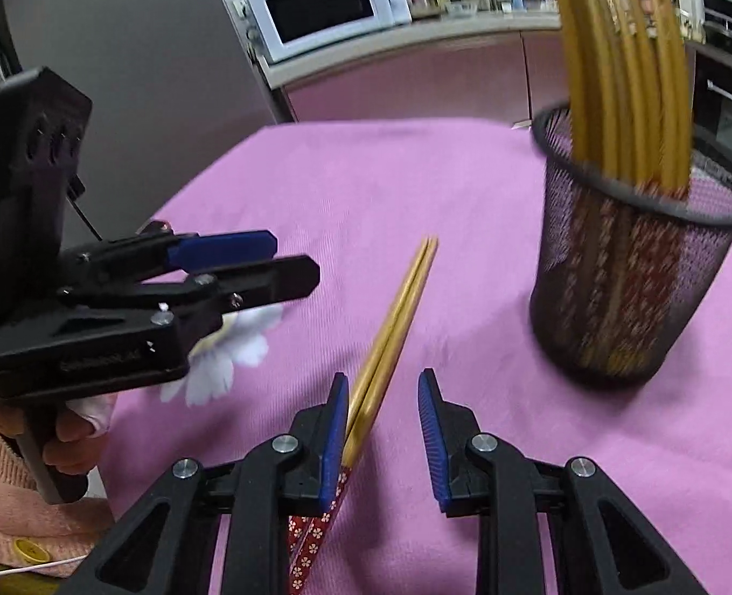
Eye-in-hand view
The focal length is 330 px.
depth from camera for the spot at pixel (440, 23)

It's roughly 61 centimetres from the lens.

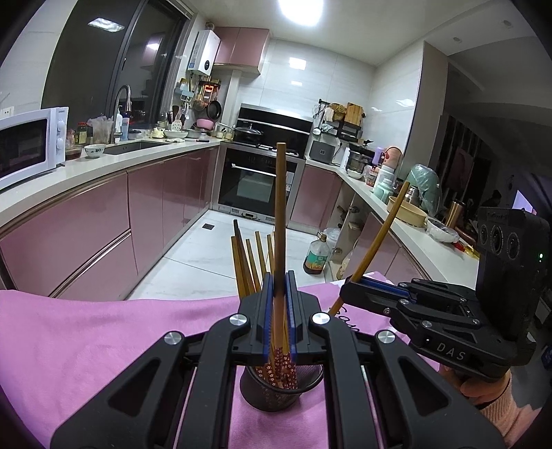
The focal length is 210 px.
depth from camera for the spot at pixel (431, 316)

It's roughly 10 centimetres from the lens.

